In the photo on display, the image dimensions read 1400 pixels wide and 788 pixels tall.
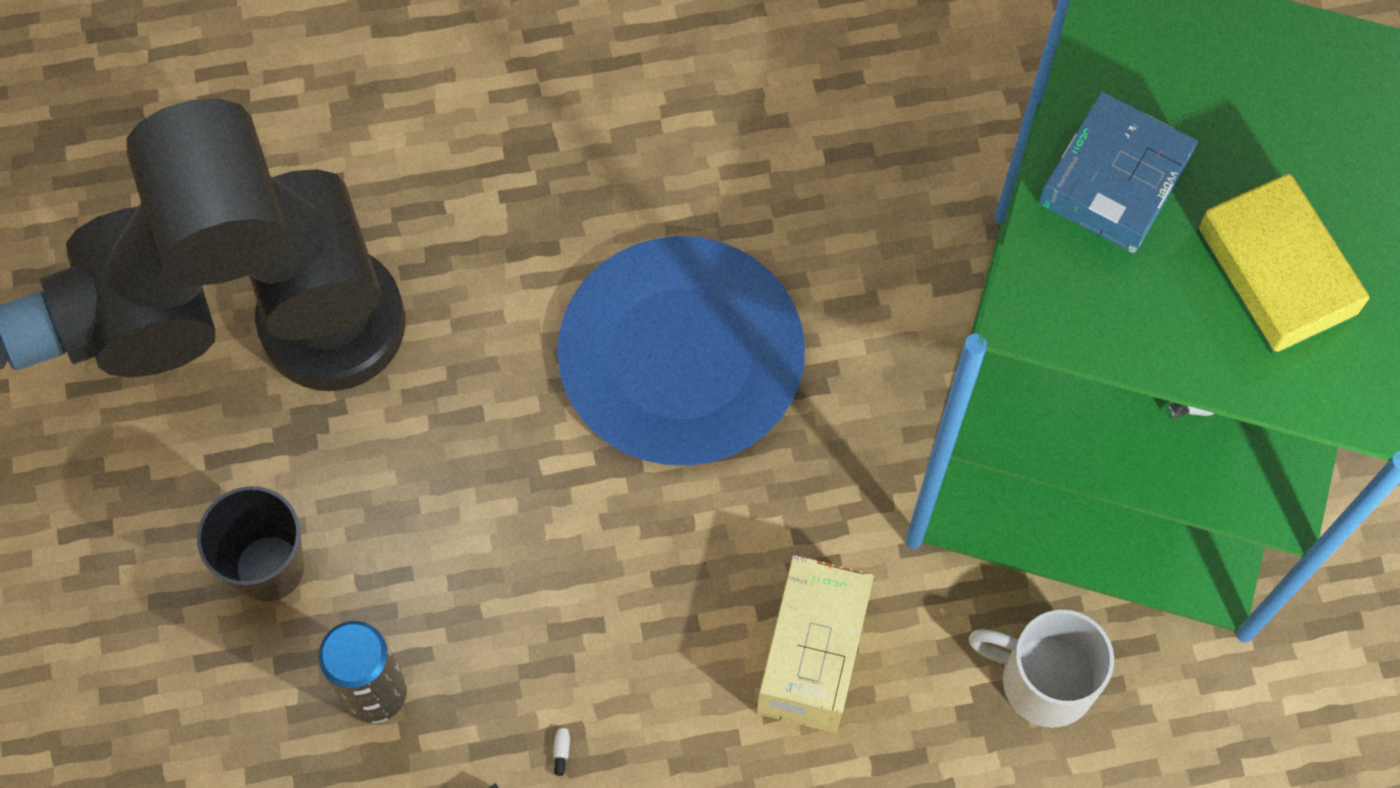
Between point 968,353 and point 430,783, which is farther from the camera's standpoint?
point 430,783

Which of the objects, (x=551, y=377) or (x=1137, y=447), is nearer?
(x=1137, y=447)

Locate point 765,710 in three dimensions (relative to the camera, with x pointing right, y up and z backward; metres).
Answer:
(0.053, -0.258, -1.804)

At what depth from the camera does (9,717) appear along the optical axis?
1.821 m

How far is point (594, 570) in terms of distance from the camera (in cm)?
186.7

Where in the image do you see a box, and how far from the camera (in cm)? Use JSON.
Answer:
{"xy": [1117, 172], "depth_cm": 147.4}

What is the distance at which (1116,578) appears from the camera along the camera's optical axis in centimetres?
185.8

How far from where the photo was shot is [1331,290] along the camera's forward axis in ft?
4.723

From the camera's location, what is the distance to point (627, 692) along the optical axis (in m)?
1.830

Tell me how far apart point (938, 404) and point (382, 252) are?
1.672 feet

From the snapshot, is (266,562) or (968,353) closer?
(968,353)

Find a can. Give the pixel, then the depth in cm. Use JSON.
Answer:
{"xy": [362, 671], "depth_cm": 169.9}

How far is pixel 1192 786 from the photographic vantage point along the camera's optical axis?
5.917 feet

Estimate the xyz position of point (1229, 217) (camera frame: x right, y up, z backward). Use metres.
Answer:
(0.348, 0.116, -1.458)

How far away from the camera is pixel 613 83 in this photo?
203.1 cm

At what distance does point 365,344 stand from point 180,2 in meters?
0.408

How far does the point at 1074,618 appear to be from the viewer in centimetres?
177.7

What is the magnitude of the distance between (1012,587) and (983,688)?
3.58 inches

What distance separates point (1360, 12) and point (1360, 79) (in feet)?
1.861
